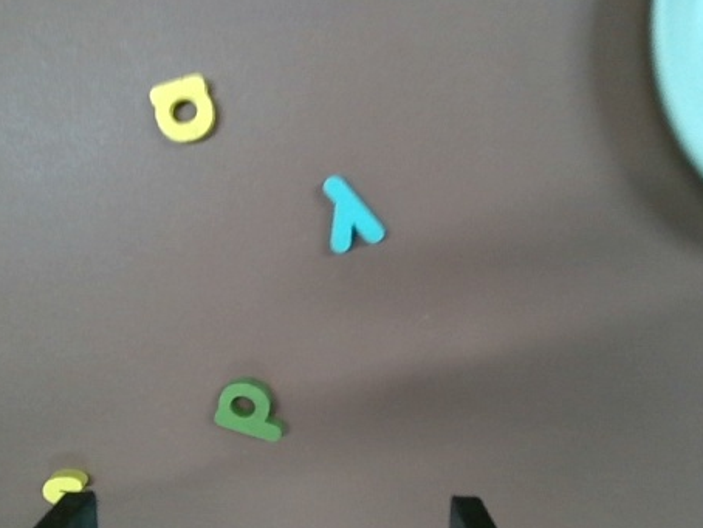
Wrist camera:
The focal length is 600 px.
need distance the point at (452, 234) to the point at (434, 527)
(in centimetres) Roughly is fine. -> 15 centimetres
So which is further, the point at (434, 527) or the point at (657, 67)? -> The point at (434, 527)
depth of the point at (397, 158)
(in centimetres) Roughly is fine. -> 27 centimetres
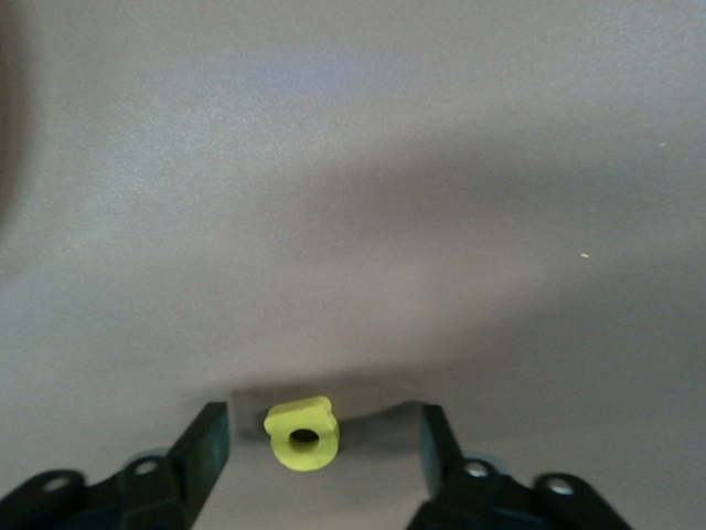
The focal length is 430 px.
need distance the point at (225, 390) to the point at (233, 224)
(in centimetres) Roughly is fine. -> 6 centimetres
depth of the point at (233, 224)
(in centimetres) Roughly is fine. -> 14 centimetres
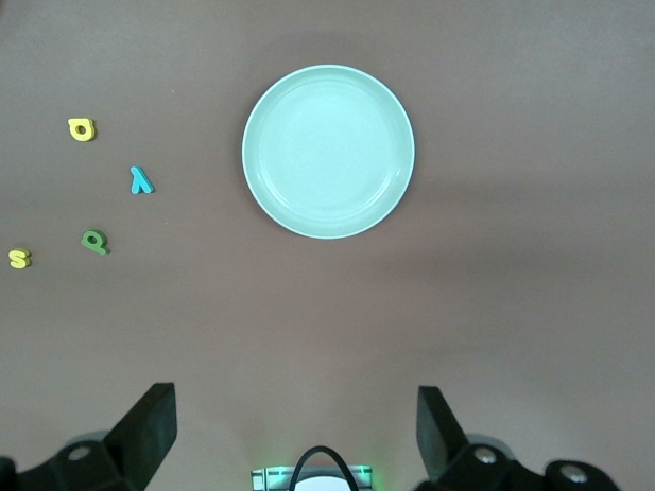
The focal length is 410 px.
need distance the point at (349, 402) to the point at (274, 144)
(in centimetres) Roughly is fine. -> 40 centimetres
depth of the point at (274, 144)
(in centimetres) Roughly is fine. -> 48 centimetres
